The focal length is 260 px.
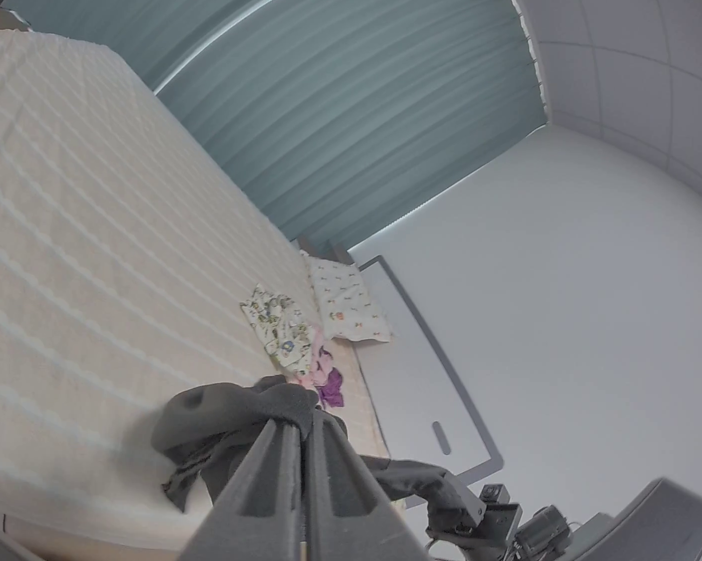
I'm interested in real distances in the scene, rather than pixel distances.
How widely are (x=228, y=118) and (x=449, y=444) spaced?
2.077 m

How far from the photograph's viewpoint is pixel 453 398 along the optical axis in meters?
1.103

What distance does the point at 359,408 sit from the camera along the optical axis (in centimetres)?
111.3

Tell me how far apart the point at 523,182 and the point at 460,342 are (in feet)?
4.366

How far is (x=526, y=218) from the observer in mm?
1529

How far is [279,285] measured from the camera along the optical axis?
1.064 m

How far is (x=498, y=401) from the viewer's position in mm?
1009

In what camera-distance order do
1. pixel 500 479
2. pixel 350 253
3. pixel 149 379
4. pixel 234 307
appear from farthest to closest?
1. pixel 350 253
2. pixel 500 479
3. pixel 234 307
4. pixel 149 379

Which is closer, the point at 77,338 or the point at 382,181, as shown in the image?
the point at 77,338

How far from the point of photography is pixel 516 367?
106.1 centimetres

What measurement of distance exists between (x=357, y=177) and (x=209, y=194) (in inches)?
46.75

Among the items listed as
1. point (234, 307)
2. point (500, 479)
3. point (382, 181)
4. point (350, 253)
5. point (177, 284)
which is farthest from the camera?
point (350, 253)

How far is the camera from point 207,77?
1120mm

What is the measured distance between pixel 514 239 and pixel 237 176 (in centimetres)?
181.3

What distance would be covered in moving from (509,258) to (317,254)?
1342 mm

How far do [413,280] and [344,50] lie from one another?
4.906ft

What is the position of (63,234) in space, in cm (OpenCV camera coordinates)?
(-45.6, -7.8, 25.6)

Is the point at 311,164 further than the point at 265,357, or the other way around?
the point at 311,164

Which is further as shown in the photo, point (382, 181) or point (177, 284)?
point (382, 181)

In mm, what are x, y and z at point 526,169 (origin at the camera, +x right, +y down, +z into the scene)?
(1391, -840, 1776)

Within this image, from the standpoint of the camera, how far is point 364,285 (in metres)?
1.720

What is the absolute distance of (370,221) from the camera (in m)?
2.108

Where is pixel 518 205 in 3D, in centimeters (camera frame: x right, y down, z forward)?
(115.6, -50.2, 162.1)
